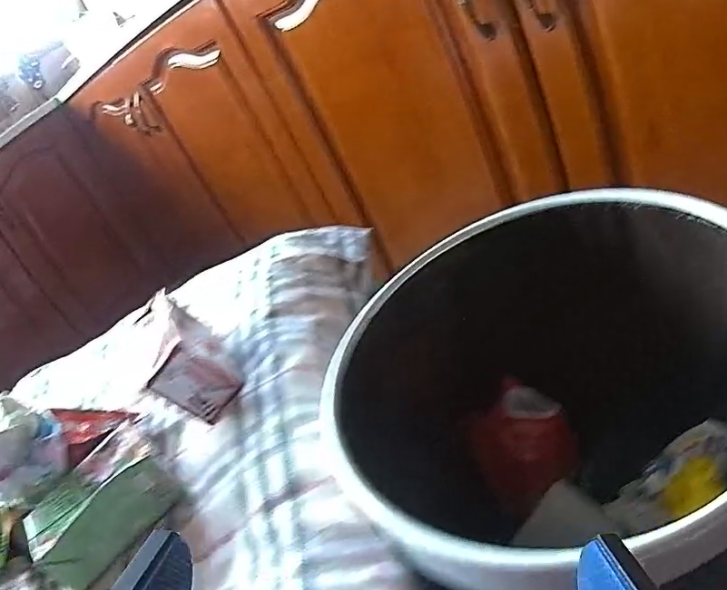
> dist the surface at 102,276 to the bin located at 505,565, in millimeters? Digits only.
1613
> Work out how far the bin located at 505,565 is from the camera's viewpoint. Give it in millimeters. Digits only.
139
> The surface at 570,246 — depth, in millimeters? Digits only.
282
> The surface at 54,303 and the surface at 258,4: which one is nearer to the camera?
surface at 258,4
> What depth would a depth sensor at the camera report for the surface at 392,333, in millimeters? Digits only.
271
